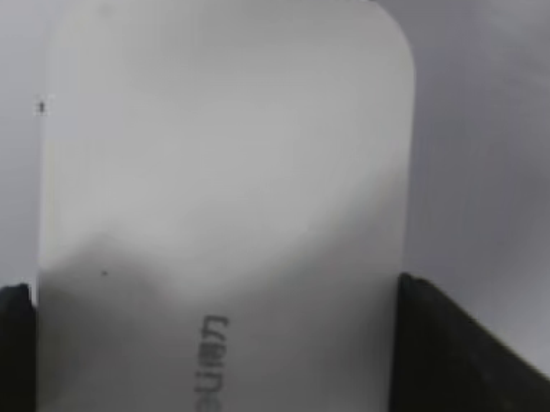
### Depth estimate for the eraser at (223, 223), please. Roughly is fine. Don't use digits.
Eleven centimetres.

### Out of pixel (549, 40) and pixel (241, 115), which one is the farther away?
Pixel (549, 40).

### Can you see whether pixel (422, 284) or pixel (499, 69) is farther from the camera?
Pixel (499, 69).

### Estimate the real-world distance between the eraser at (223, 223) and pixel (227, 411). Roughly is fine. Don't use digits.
Three centimetres.

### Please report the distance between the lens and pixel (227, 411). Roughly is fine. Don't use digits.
Eleven centimetres.

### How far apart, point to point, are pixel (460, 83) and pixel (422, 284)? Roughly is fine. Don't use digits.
Twelve centimetres.

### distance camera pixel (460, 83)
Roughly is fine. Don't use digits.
Twenty-two centimetres.

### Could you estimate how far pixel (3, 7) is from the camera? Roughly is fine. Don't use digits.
Twenty-three centimetres.

